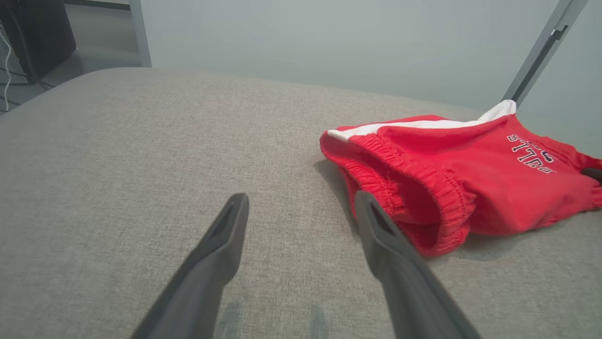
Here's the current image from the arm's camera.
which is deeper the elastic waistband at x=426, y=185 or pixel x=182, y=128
I'd go with pixel x=182, y=128.
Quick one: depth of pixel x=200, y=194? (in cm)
20cm.
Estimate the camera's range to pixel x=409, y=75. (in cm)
Estimated at 70cm.
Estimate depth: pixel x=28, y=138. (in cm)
Roughly 24cm from the viewpoint.
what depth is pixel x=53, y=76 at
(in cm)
Roughly 132cm from the viewpoint.
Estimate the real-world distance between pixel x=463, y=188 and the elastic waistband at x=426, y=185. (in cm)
3cm or so.
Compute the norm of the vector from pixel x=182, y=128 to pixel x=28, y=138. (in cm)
approx 14cm
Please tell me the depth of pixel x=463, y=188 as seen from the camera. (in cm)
17cm.
